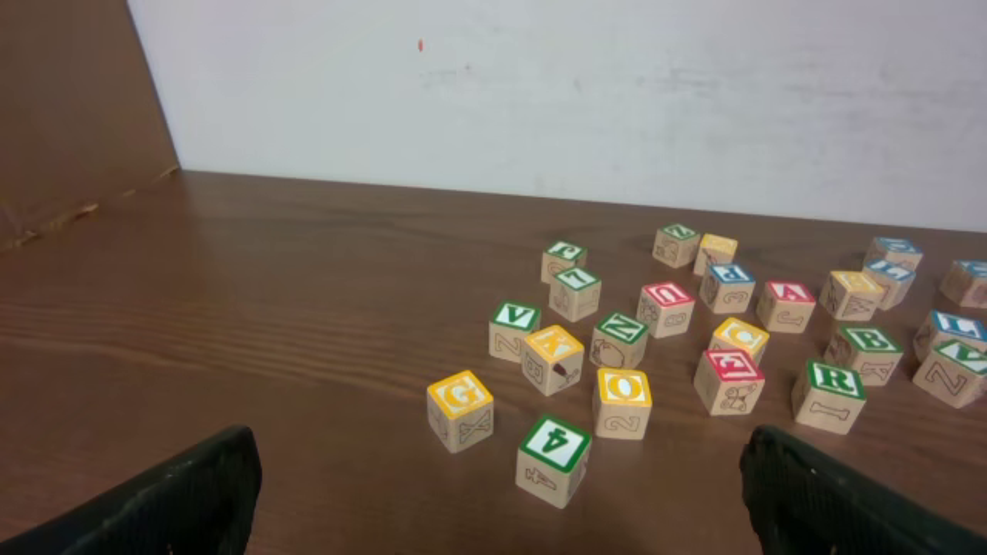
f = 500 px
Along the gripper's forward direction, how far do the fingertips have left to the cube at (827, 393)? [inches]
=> 6.6 inches.
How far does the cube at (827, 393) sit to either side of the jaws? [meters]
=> Right: 0.199 meters.
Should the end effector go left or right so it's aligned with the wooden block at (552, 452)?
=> Right.
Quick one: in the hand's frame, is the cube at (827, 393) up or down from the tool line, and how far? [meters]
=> Down: 0.122 meters.
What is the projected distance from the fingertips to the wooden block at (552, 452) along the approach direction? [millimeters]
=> 122 millimeters.
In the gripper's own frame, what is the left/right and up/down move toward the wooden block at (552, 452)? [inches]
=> Right: 1.2 inches and down: 4.8 inches.
